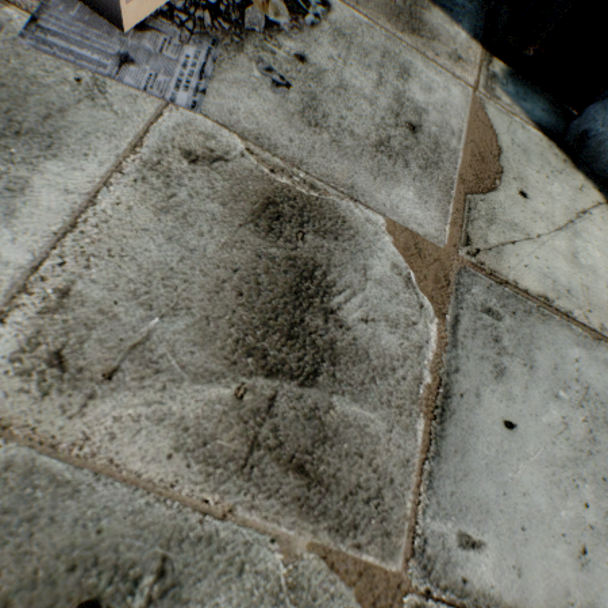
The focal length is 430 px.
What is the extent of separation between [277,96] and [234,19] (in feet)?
2.27

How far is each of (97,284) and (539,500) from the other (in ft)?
8.06

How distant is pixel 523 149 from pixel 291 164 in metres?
2.33

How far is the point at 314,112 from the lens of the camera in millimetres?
3023

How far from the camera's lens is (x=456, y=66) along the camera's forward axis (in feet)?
13.4

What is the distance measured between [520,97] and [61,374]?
4545 millimetres

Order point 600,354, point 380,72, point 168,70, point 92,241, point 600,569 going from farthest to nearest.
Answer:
1. point 380,72
2. point 600,354
3. point 168,70
4. point 600,569
5. point 92,241

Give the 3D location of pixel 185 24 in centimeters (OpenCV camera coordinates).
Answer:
(-75, -174, 295)

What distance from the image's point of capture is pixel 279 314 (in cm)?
217

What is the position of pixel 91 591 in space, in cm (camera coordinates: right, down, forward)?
(-72, 97, 137)

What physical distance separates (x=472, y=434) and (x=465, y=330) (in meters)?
0.64

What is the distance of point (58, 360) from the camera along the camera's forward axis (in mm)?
1695

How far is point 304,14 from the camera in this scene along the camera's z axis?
3.54 meters

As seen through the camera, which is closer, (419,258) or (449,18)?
(419,258)

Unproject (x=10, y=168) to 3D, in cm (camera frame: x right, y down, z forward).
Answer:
(-131, -59, 202)

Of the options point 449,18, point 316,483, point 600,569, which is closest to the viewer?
point 316,483

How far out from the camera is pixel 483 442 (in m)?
2.25

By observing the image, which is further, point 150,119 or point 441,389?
point 150,119

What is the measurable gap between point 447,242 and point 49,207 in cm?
228

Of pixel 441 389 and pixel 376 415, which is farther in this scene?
pixel 441 389

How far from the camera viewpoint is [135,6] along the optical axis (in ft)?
8.60

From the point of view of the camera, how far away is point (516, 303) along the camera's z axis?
289 cm

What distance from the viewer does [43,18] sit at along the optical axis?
2.53 m
